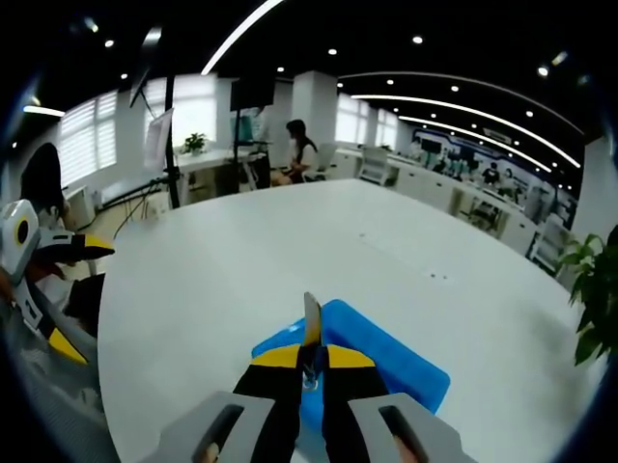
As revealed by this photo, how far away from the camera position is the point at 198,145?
7.759 feet

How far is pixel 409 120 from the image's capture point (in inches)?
185.23

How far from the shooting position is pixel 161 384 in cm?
14.7

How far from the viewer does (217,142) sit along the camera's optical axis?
3.46 m

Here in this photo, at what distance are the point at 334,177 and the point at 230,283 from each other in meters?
3.20

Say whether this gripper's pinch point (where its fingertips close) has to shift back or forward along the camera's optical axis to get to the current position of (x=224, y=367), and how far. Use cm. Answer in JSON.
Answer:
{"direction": "forward", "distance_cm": 6.5}

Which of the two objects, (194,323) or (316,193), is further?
(316,193)

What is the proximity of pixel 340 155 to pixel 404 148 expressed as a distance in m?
3.48

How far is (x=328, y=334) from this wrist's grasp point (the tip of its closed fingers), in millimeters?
130

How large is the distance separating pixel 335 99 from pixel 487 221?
151.65 inches

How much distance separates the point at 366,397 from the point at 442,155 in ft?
18.65

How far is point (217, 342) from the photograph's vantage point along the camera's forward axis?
21.8cm

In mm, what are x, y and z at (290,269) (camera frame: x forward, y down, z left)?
(363, 42, 38)

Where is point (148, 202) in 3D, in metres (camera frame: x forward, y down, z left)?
(0.439, -0.127, 0.468)

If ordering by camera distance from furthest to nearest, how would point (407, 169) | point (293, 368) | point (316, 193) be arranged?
1. point (407, 169)
2. point (316, 193)
3. point (293, 368)

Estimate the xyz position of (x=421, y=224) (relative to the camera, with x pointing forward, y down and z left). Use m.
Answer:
(0.614, -0.074, -0.368)

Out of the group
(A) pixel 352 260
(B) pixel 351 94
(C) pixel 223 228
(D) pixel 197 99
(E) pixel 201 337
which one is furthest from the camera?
(B) pixel 351 94

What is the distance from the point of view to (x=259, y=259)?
0.38m

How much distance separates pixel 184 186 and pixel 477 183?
17.471ft

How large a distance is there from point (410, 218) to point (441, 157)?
499.3 centimetres

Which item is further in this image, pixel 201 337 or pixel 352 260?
pixel 352 260

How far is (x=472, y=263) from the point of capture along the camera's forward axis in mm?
427

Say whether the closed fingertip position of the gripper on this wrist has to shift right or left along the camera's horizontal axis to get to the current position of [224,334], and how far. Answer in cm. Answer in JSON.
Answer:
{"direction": "left", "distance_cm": 11.7}

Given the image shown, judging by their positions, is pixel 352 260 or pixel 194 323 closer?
pixel 194 323

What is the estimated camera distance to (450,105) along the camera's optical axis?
2767mm

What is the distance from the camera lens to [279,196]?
718mm

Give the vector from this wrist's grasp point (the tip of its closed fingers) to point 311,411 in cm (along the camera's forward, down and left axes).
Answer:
(2.6, 9.9, 0.4)
